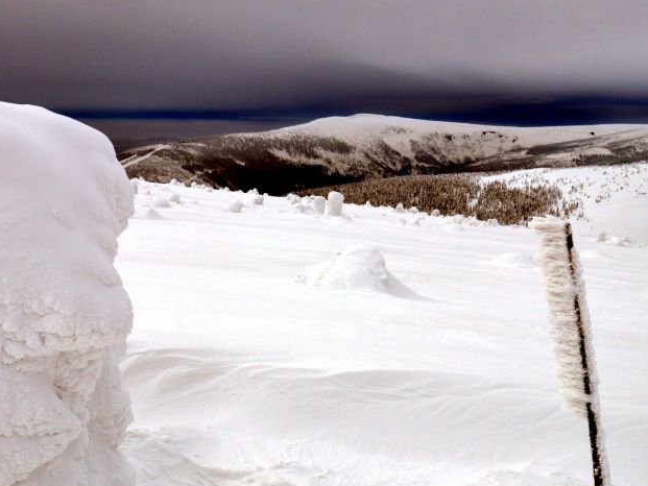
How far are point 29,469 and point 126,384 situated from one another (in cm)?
225

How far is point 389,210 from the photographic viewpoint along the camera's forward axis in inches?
803

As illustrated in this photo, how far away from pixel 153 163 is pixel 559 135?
56227mm

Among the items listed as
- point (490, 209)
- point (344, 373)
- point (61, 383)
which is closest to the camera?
point (61, 383)

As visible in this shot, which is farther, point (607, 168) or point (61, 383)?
point (607, 168)

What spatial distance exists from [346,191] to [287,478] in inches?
1147

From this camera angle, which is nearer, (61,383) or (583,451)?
(61,383)

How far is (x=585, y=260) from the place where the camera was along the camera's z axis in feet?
39.7

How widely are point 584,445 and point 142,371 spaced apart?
118 inches

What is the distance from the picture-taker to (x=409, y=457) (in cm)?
404

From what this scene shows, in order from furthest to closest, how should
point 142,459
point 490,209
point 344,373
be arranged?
point 490,209, point 344,373, point 142,459

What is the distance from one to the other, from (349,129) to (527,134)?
1008 inches

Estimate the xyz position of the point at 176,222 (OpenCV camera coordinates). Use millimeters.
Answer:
(-2722, -369, 12243)

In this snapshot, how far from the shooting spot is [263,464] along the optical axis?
3.72 meters

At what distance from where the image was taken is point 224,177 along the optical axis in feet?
130

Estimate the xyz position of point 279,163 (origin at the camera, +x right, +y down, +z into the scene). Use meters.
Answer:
(-3.36, -5.82, 49.46)

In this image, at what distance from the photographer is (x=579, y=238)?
17596mm

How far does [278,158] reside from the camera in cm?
5018

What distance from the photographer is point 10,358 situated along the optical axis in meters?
2.40

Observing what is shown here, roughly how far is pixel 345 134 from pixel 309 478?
196 feet

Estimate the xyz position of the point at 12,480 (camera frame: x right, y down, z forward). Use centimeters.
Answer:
(-115, 87, 235)

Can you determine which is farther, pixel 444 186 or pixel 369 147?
pixel 369 147

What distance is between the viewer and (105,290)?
8.19 ft
